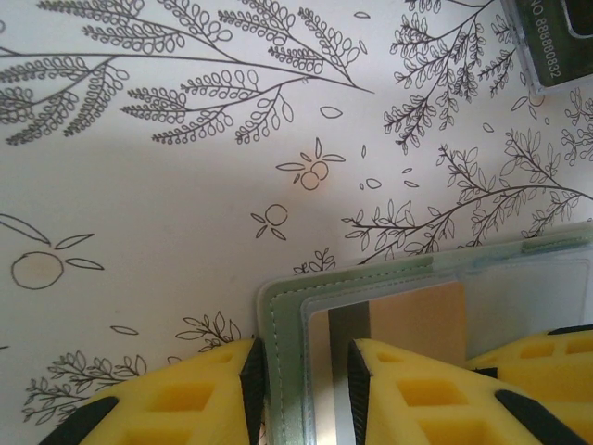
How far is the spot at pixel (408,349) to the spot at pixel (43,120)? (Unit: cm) The actual distance between the spot at pixel (408,349) and the spot at pixel (43,120) is close to 11.0 centimetres.
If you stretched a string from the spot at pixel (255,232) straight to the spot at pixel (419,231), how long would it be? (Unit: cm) Going straight from the spot at pixel (255,232) to the spot at pixel (419,231) covers 5.4 centimetres.
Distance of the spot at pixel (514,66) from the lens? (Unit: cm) The camera sees the spot at pixel (514,66) at a depth of 12.3 centimetres.
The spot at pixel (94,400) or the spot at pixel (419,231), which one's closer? In the depth comparison of the spot at pixel (419,231) and the spot at pixel (94,400), the closer one is the spot at pixel (94,400).
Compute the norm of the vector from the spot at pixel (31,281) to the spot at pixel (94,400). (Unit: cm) In the real scene, the spot at pixel (31,281) and the spot at pixel (94,400) are separated by 2.8 centimetres, point to point.
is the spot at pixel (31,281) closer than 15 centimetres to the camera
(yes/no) yes
